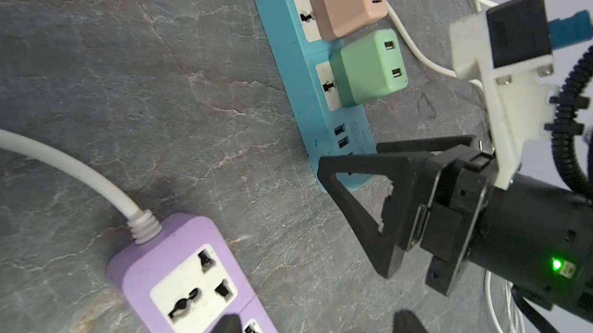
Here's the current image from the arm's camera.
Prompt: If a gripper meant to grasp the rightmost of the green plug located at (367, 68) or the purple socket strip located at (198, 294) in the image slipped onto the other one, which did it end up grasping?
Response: the purple socket strip

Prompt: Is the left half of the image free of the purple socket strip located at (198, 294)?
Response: no

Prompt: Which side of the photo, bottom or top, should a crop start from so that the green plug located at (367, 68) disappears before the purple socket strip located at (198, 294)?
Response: top

